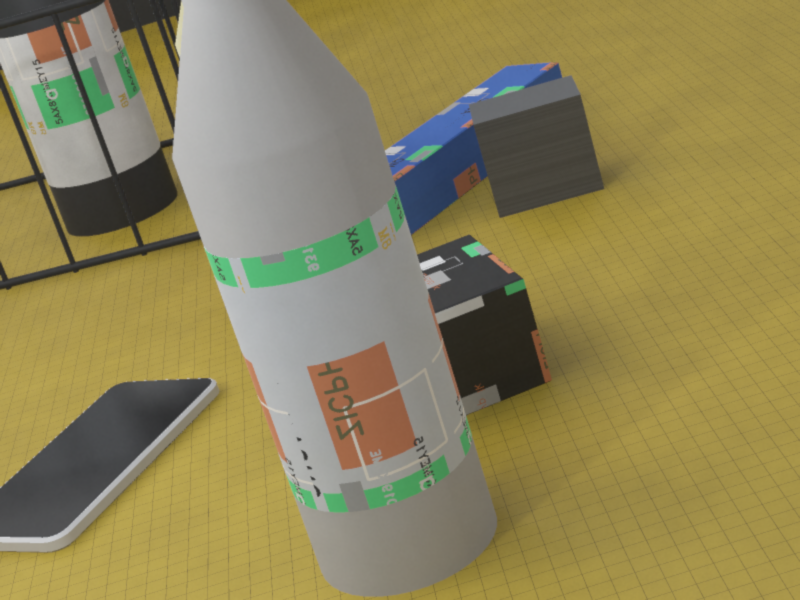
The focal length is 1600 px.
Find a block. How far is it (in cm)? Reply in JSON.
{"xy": [536, 146], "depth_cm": 95.6}
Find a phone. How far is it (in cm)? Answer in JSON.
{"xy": [96, 461], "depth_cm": 80.1}
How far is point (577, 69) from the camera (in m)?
1.212
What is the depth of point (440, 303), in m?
0.736
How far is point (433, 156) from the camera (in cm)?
100.3
